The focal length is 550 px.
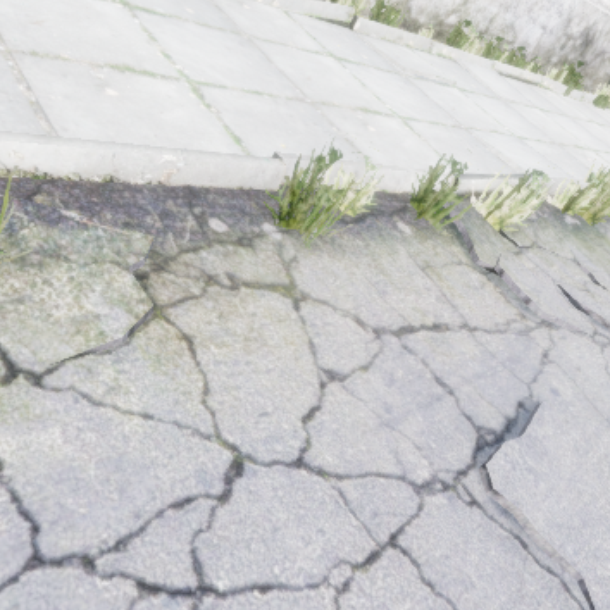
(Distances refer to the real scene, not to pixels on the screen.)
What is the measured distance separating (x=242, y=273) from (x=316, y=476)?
3.08 ft

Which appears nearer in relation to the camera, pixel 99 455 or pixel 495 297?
pixel 99 455

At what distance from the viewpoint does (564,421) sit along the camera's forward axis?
7.56 feet

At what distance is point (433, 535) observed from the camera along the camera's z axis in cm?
171

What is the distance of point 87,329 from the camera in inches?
67.8

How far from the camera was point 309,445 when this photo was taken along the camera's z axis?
1776 millimetres

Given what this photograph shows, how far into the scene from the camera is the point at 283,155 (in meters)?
2.91

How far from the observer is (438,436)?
80.7 inches

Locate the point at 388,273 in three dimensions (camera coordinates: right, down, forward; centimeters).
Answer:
(43, -16, 278)

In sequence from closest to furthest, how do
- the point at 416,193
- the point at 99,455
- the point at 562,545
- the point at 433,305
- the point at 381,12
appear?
the point at 99,455, the point at 562,545, the point at 433,305, the point at 416,193, the point at 381,12

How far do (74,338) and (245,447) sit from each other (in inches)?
24.0

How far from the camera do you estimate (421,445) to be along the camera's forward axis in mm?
1980

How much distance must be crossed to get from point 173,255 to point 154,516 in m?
1.08

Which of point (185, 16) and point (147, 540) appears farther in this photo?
point (185, 16)

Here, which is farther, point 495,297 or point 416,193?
point 416,193

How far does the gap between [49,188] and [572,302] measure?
299cm

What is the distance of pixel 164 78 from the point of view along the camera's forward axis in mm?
3351

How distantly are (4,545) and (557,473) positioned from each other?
1.85 meters

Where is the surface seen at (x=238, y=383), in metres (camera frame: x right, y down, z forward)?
(-0.22, 0.27, 1.85)

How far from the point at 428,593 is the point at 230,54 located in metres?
3.80

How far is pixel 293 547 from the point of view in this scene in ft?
4.91

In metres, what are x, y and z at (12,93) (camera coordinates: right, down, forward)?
(-1.30, -0.94, 2.57)

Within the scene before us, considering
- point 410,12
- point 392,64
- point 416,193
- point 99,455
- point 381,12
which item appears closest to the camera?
point 99,455
